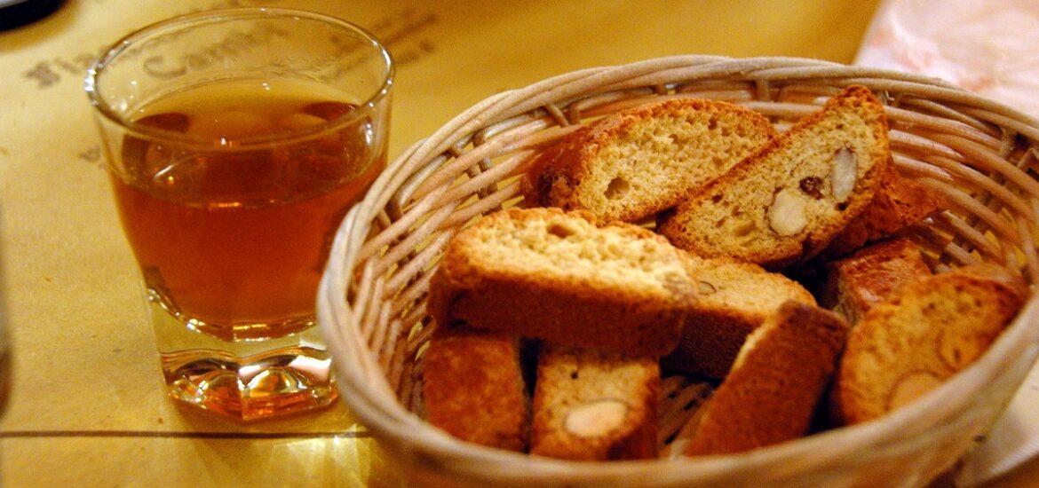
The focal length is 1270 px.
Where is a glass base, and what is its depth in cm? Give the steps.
Pixel: (243, 371)
Edges: (160, 354), (335, 388)
Span in the image = √((335 - 160)² + (388 - 354)²) = 178 px
Physical span ≈ 4.0 cm
Depth = focal length · physical span / span in the image = 1270 · 4.0 / 178 = 28.5 cm
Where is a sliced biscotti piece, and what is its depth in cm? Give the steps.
Pixel: (567, 280)
Edges: (438, 268), (695, 295)
Span in the image = √((695 - 438)² + (295 - 268)²) = 258 px
Physical span ≈ 5.3 cm
Depth = focal length · physical span / span in the image = 1270 · 5.3 / 258 = 26.1 cm
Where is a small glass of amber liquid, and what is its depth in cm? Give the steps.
Pixel: (242, 189)
Edges: (236, 416), (245, 8)
Span in the image = √((245 - 236)² + (416 - 8)²) = 408 px
Physical span ≈ 8.9 cm
Depth = focal length · physical span / span in the image = 1270 · 8.9 / 408 = 27.7 cm
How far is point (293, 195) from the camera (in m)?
0.261
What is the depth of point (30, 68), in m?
0.392
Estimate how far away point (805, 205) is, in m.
0.289
